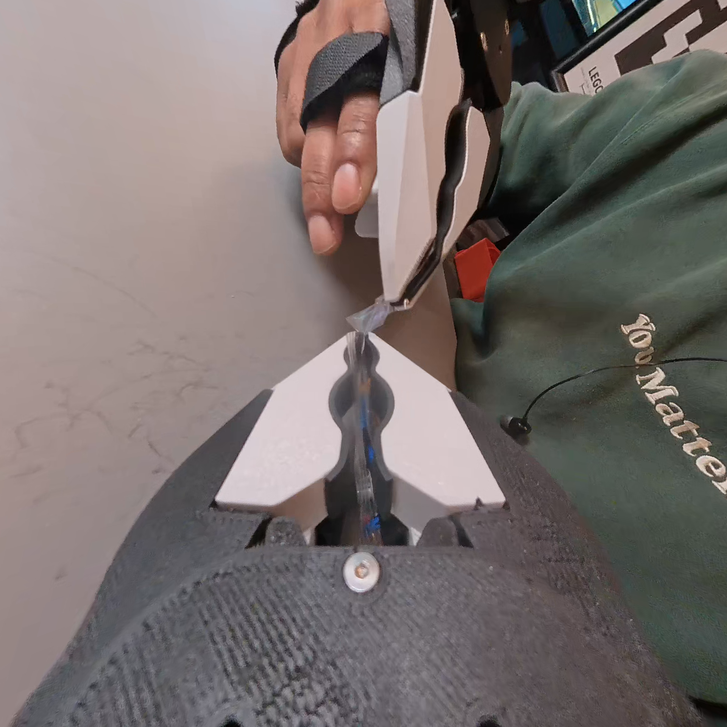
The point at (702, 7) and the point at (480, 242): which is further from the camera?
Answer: The point at (480, 242)
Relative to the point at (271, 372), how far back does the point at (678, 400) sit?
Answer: 2.0 in
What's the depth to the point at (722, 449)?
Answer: 7.2 in
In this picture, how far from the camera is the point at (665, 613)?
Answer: 7.1 in
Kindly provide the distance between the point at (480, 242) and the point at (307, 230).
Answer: 80.7 in
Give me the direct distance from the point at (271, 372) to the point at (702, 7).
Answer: 31.9 in
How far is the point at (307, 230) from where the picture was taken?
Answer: 7.8 in
